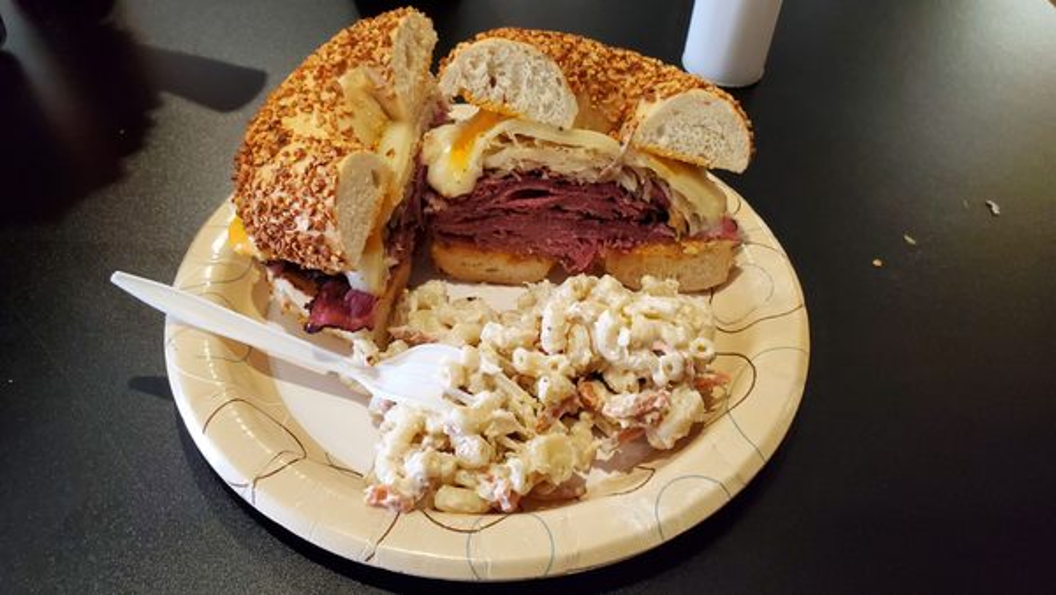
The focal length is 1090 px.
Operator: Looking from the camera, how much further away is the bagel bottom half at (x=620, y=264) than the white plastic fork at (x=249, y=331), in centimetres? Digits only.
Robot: 5.5
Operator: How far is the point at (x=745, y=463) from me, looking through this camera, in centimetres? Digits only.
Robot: 31.6
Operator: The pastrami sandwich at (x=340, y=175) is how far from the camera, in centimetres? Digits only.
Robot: 33.8
